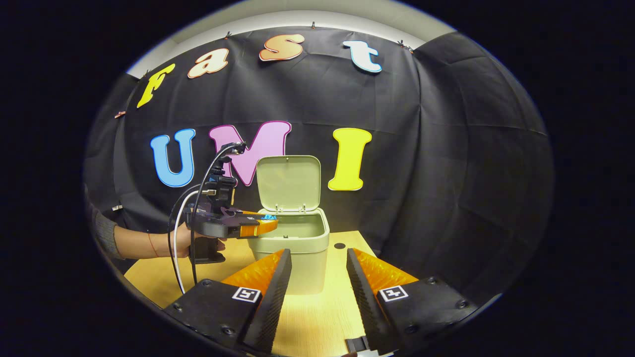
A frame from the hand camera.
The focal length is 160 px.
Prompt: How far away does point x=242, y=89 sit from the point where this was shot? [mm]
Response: 485mm

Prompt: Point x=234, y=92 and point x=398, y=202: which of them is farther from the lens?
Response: Point x=398, y=202

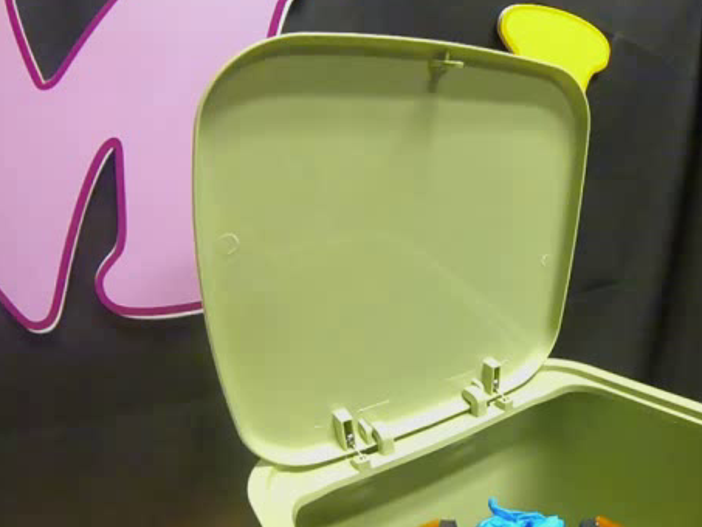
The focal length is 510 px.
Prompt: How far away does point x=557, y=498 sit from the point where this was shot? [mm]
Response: 272mm

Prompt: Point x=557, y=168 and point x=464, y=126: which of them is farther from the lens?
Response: Point x=557, y=168

